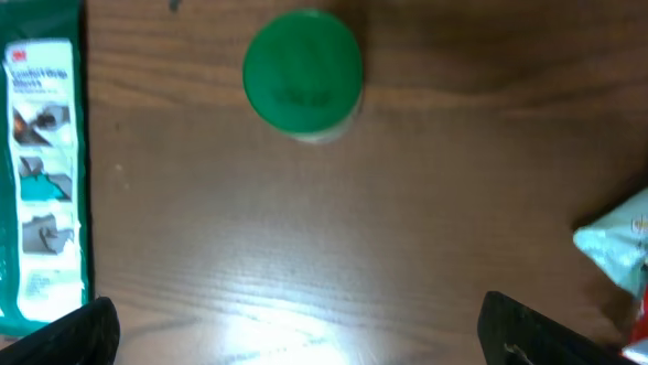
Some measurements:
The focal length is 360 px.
- sideways + vertical offset from gripper axis to the green lid at column 303, row 75
I need it in centimeters.
- Right: 0.5 centimeters, then up: 5.1 centimeters.
- My fingers vs the package at column 612, row 240: how far apart, left to right, in centimeters?
- Right: 20.6 centimeters.
- Which direction, left or right, aligns the end effector with the green packet at column 17, row 120?
- Left.
